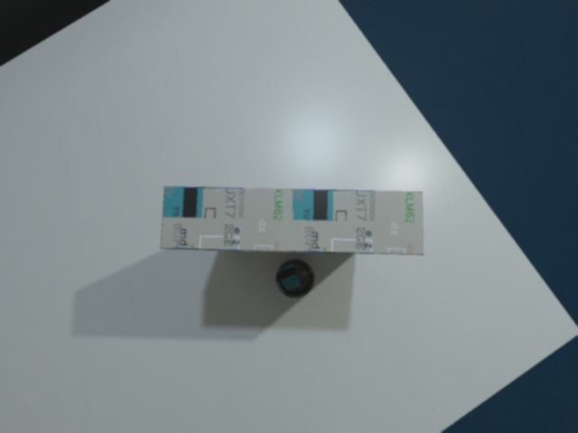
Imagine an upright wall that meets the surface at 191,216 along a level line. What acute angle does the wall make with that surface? Approx. 90 deg.
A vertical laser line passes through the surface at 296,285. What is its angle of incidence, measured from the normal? Approx. 0 deg.
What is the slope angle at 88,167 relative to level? Approx. 0 deg.
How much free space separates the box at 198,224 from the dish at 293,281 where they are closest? Approx. 0.01 m.
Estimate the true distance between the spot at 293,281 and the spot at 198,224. Approx. 0.24 m.
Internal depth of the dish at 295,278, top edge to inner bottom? Approx. 0.01 m.
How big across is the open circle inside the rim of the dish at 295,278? Approx. 0.04 m.
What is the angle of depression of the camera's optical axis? Approx. 84 deg.
